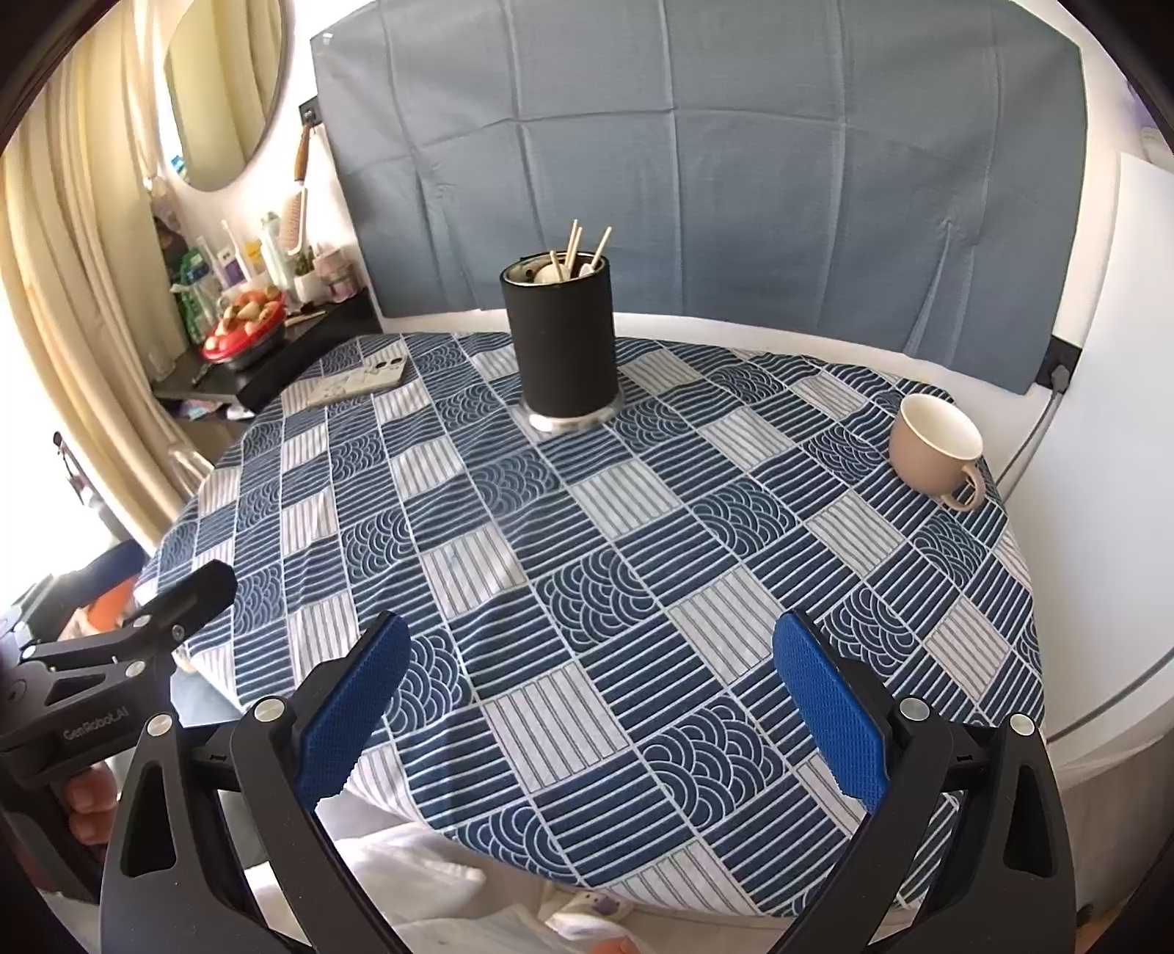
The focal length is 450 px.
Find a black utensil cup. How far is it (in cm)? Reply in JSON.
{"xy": [560, 326], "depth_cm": 39.3}
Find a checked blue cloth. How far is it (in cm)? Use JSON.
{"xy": [593, 720], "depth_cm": 26.6}
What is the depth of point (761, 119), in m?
0.368
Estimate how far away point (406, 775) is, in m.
0.240
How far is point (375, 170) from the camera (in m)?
0.551
